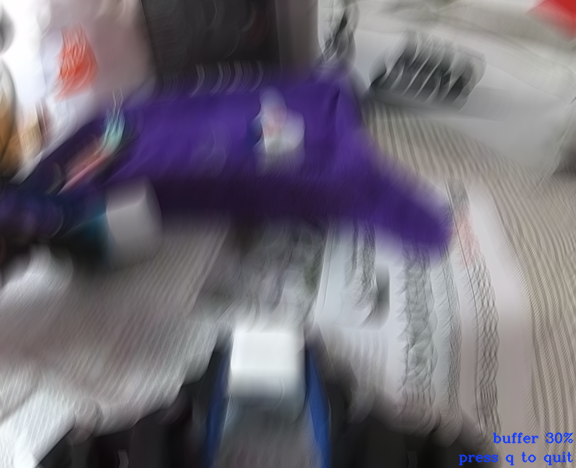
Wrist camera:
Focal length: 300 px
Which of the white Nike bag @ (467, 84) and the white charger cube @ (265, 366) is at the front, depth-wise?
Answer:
Closer: the white charger cube
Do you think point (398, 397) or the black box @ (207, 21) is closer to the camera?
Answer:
Closer: point (398, 397)
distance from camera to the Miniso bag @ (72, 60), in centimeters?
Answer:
The Miniso bag @ (72, 60) sits about 30.8 cm away.
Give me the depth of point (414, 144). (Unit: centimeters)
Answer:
It's roughly 26.5 cm from the lens.
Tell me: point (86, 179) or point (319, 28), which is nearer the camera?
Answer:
The closer one is point (86, 179).
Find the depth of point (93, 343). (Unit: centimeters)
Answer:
12.3 cm.
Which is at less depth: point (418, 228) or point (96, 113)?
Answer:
It's point (418, 228).
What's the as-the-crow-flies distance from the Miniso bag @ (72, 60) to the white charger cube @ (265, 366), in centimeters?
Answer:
It's about 49.9 cm.
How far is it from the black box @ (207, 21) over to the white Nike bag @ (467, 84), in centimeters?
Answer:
~34.8 cm
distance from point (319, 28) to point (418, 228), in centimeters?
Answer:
Looks like 28.9 cm.
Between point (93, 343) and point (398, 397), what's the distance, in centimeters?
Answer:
Best guess: 15.0 cm.
